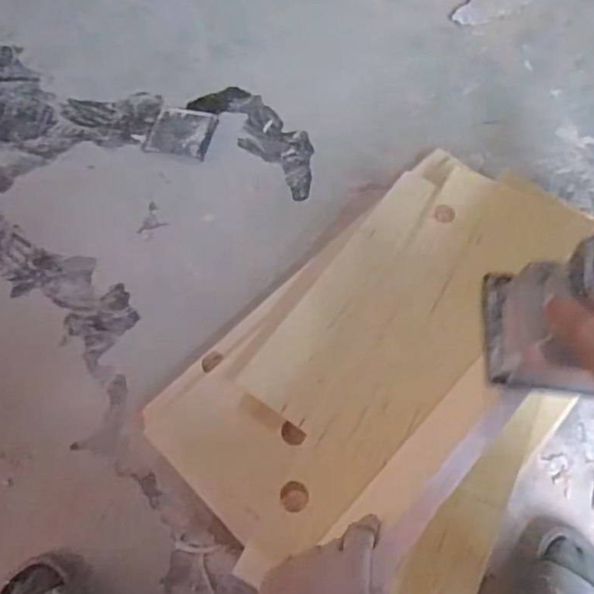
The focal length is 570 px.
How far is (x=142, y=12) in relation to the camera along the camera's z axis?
127.0 cm

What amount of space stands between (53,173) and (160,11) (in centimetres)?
48.3

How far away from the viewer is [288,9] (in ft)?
4.074

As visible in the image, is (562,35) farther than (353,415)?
Yes

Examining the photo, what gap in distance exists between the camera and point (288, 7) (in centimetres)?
124.3

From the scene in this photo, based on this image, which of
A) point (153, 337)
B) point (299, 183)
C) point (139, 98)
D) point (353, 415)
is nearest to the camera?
point (353, 415)

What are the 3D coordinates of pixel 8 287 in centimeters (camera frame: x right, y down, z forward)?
(-46.4, -1.6, 95.2)

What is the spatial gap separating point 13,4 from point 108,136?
47.6 cm

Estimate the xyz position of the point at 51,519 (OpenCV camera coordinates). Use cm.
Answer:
(-32.4, 29.3, 78.9)

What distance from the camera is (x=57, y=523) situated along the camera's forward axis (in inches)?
30.86

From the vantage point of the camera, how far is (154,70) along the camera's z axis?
3.880 feet

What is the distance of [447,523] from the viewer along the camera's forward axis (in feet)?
2.116

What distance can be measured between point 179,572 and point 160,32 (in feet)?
3.441

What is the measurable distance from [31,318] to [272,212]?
426mm

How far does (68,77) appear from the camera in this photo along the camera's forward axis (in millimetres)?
1187

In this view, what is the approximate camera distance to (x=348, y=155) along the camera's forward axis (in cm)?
107.5

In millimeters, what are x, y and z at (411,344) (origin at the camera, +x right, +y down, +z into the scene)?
(153, 63, 762)

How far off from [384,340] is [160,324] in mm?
371

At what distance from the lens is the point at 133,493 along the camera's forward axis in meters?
0.790

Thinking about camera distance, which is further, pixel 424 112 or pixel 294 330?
pixel 424 112

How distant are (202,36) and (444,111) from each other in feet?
1.770

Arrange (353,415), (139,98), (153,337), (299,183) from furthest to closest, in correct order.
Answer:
(139,98) → (299,183) → (153,337) → (353,415)

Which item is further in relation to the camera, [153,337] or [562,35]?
[562,35]
